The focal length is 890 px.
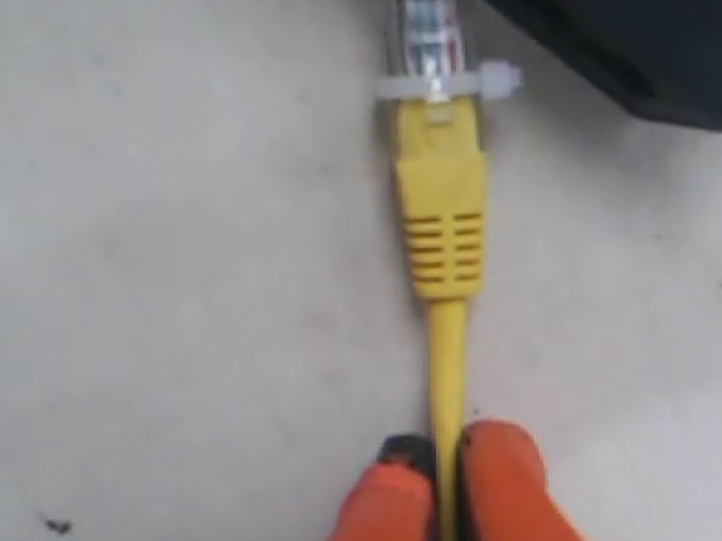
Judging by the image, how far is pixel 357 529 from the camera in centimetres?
9.1

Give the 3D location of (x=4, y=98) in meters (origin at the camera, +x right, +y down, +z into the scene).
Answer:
(-0.042, -0.020, 0.110)

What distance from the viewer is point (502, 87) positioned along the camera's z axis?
11.1cm

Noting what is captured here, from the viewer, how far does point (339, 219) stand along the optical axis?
0.120 meters

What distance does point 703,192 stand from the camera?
0.130 m

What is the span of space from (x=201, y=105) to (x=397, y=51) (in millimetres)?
25

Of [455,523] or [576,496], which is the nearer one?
[455,523]

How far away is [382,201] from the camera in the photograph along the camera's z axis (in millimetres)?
121

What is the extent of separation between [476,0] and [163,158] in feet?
0.149

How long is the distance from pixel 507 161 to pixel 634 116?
2.0 centimetres

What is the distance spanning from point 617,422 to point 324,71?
0.069m

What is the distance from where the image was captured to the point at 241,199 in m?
0.117

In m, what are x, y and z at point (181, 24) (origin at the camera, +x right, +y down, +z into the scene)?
(-0.022, -0.030, 0.111)

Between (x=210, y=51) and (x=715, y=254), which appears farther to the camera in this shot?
(x=715, y=254)

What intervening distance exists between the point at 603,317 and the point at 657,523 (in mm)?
37

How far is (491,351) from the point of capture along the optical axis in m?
0.129

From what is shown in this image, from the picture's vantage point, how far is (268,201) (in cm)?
11.8

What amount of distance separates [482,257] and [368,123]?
23mm

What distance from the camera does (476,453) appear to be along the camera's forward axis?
0.107m

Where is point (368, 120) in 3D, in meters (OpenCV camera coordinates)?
(0.001, -0.020, 0.118)

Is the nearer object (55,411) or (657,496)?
(55,411)
